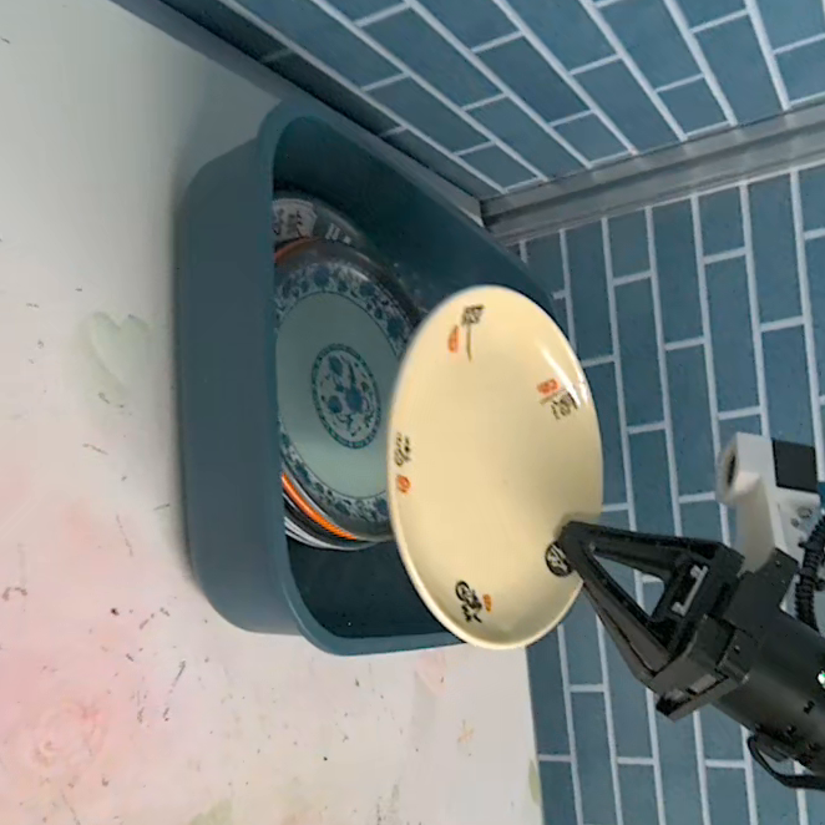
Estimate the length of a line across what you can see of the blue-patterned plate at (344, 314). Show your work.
Real span ≈ 14.6 cm
Edge pixels: (346, 247), (346, 535)
Span in the image = 535 - 247 = 288 px
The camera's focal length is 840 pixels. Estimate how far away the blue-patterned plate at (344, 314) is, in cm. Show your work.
Distance from the camera = focal length * real span / span in the image = 840 * 14.6 / 288 = 42.6 cm
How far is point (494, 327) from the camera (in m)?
0.373
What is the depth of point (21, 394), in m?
0.330
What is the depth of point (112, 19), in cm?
38.4
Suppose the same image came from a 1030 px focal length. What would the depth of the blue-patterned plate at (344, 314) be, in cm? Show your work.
Distance from the camera = focal length * real span / span in the image = 1030 * 14.6 / 288 = 52.2 cm
